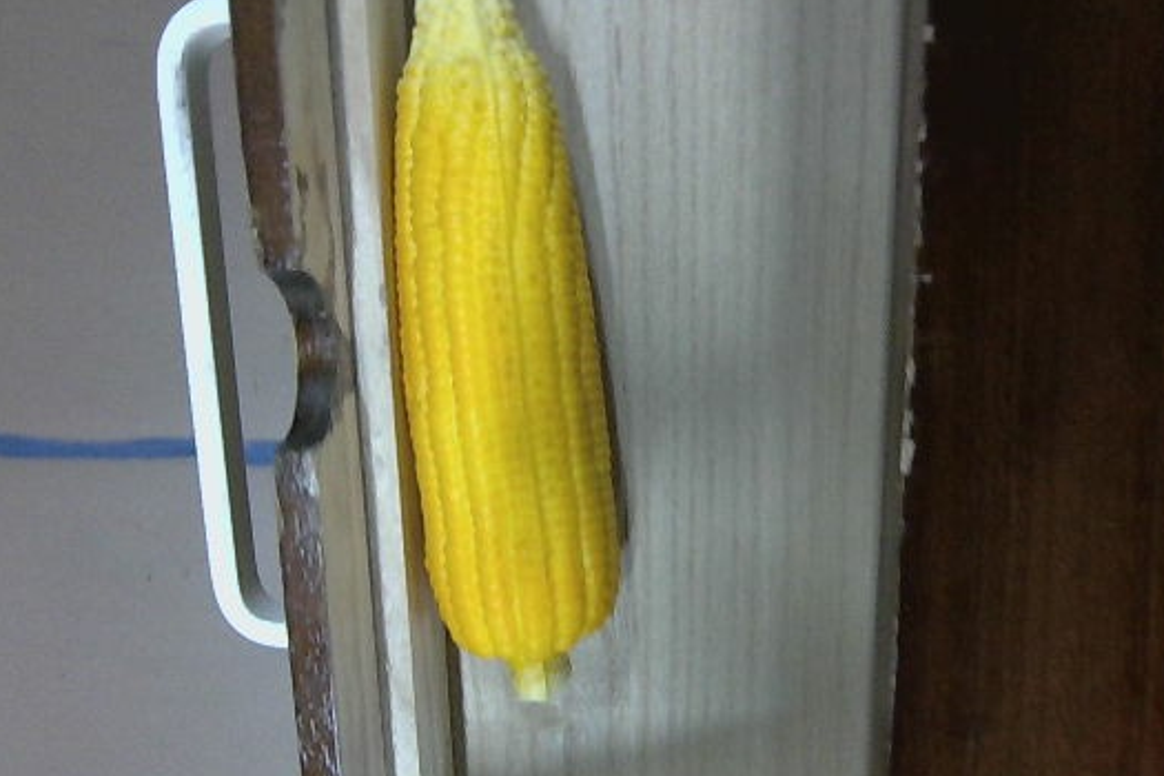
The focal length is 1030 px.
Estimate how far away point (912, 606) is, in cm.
20.6
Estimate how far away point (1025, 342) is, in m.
0.193
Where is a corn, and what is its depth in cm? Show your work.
Location: (504, 393)
Edges: (399, 326), (590, 301)
Size in pixels = sqrt((590 - 399)^2 + (326 - 301)^2) = 193 px
Physical size: about 4.4 cm
Distance = focal length * physical size / size in pixels = 1030 * 4.4 / 193 = 23.5 cm
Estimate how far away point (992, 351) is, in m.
0.193
